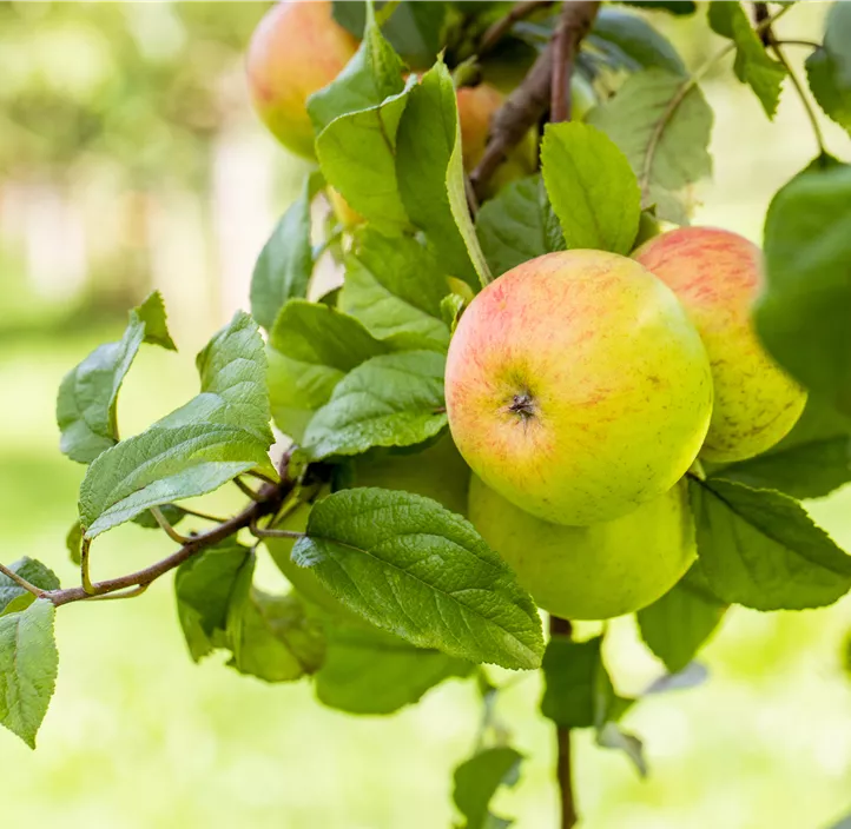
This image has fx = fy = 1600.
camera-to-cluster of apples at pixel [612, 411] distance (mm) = 417
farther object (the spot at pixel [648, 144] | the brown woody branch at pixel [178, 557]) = spot at pixel [648, 144]
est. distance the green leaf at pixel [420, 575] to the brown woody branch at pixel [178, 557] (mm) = 77
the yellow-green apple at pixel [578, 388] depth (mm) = 419
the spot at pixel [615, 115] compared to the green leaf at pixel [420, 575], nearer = green leaf at pixel [420, 575]
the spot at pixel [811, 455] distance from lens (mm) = 541
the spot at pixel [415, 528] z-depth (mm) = 441
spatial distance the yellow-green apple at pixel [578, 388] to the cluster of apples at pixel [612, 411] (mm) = 11
